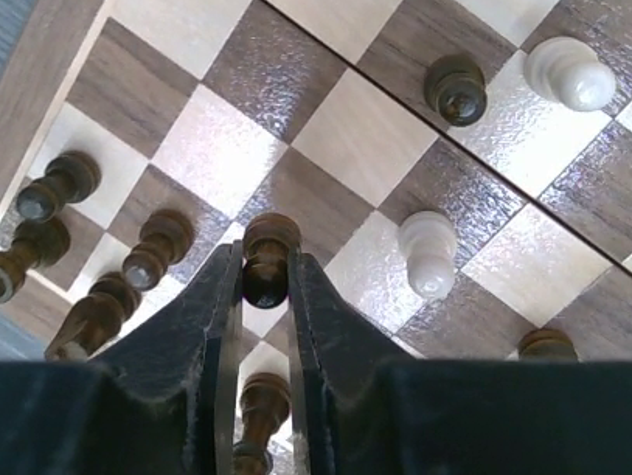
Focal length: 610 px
Of the surface at [559, 263] and the surface at [381, 14], the one with the larger depth is the surface at [559, 263].
The distance of the surface at [371, 140] from the surface at [559, 263] is about 63 mm.
The surface at [154, 384] and the surface at [371, 140] differ in depth, and the closer of them is the surface at [154, 384].
